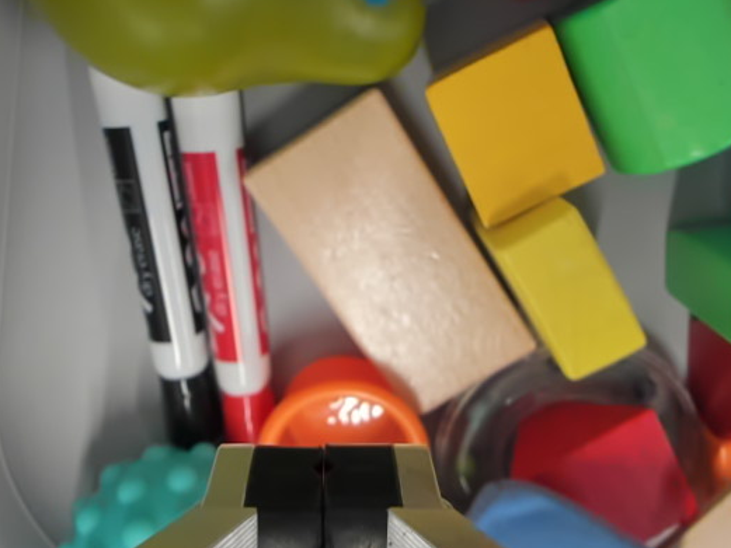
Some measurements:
How long would a straight line from pixel [696, 16] to pixel [416, 394] be?
a. 12.4 cm
b. 7.3 cm
c. 4.4 cm
a. 12.4 cm
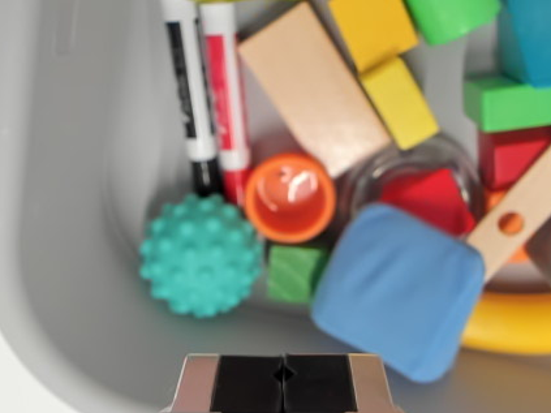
How long would a straight line from pixel [17, 197] to pixel [347, 149] be?
a. 17.3 cm
b. 32.4 cm
a. 17.3 cm
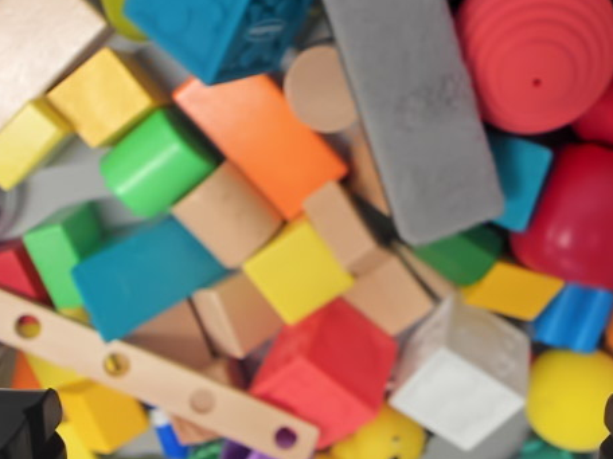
How long would a straight line from pixel [174, 108] to pixel [436, 20] be?
a. 34.3 cm
b. 75.5 cm
c. 7.1 cm
d. 15.6 cm
d. 15.6 cm
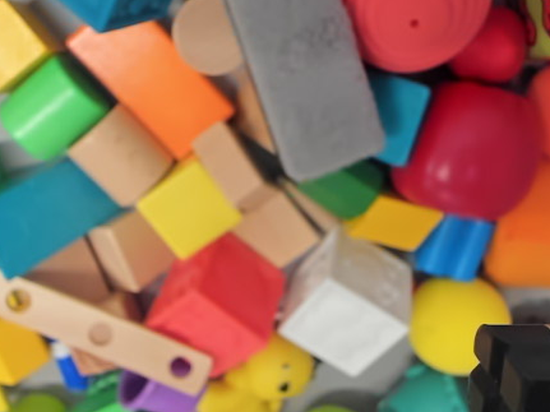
How long would a straight line from pixel [221, 209] to pixel [481, 272] be?
a. 67.9 cm
b. 18.1 cm
c. 35.1 cm
b. 18.1 cm
